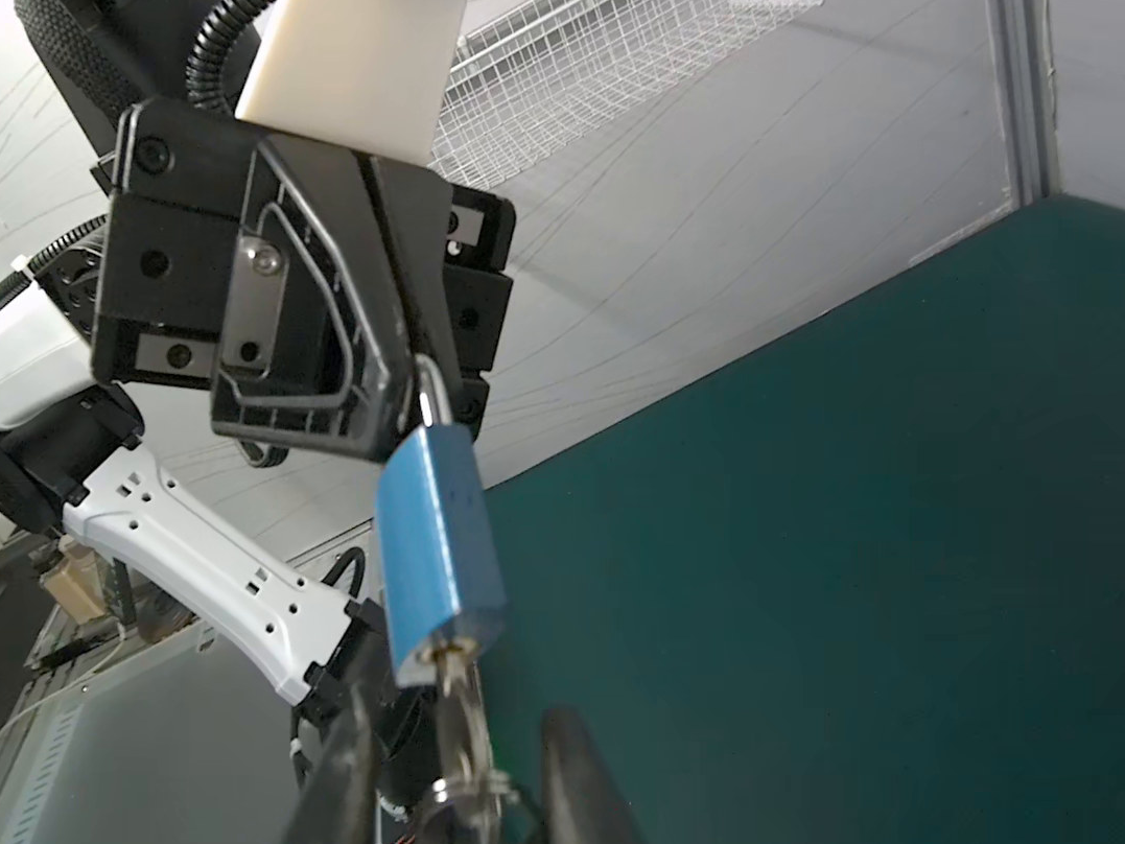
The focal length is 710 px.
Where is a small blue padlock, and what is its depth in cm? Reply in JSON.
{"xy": [440, 563], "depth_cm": 8.5}
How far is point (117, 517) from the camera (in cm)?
45.3
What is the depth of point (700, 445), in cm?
69.2
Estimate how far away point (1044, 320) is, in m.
0.617
